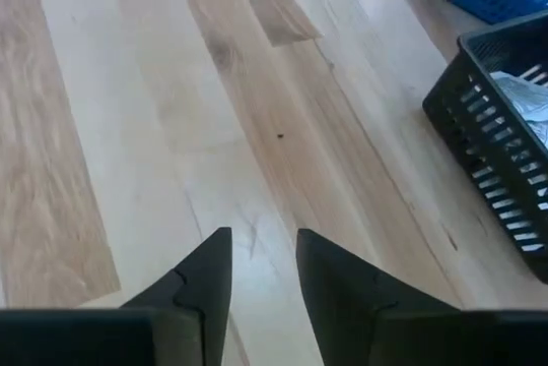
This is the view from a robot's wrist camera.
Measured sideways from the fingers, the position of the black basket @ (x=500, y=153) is 13 cm to the right.
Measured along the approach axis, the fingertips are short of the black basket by 8 cm.
